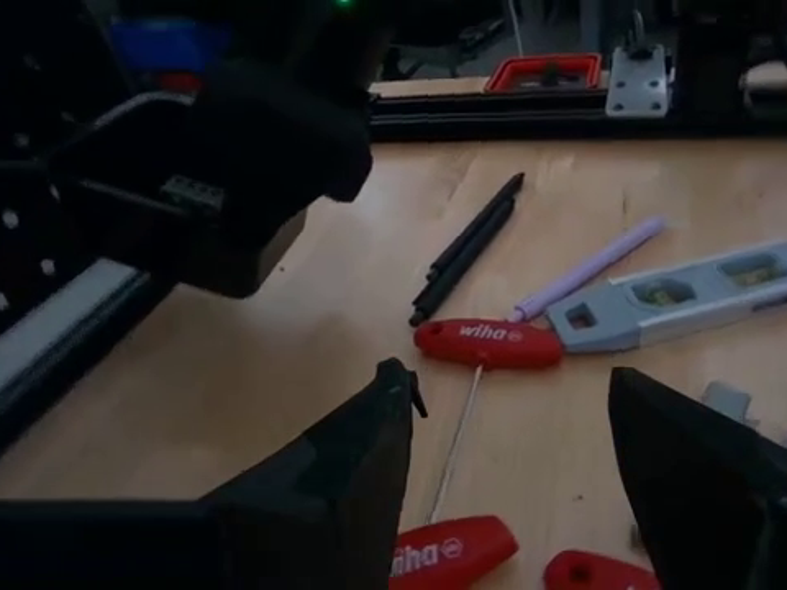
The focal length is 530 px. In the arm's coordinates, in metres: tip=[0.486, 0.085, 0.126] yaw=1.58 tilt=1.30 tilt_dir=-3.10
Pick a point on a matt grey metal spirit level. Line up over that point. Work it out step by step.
Matt grey metal spirit level: at (758, 282)
Spot straight below the gripper: below the image
Offset right in the image ≈ 0.141 m
Offset up in the image ≈ 0.160 m
Image right, in the arm's axes = (cos(yaw), sin(yaw)) = (cos(1.58), sin(1.58)) = (-0.009, 1.000)
Image up, in the arm's axes = (-sin(yaw), cos(yaw)) = (-1.000, -0.009)
Move = offset right × image right + offset up × image up = 0.141 × (-0.009, 1.000) + 0.160 × (-1.000, -0.009) = (-0.161, 0.140) m
Goal = tip + move = (0.486, 0.085) + (-0.161, 0.140) = (0.325, 0.225) m
Distance to move = √((-0.161)² + 0.140²) = 0.213 m
Already lined up (within 0.02 m)? 0.213 ≥ 0.02, so no
